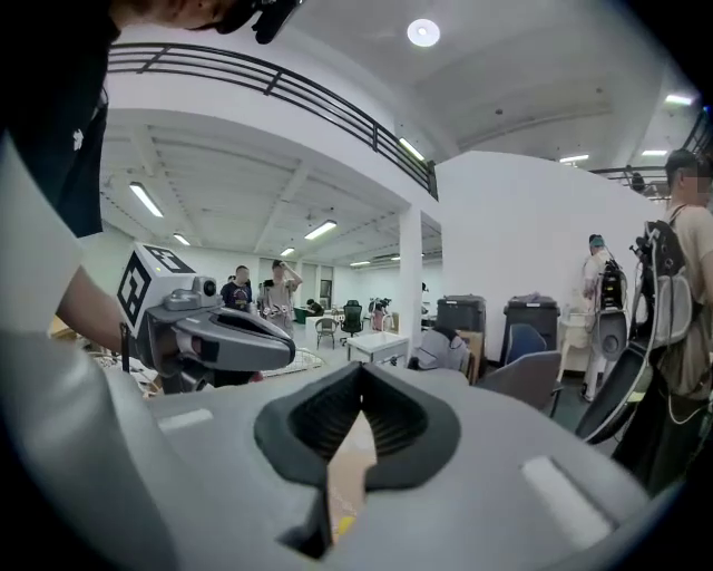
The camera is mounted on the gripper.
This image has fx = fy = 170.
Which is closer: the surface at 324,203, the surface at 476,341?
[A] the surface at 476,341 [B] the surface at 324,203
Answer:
A
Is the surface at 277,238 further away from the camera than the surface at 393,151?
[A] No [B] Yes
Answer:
B
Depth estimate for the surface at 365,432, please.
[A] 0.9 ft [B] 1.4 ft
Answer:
B
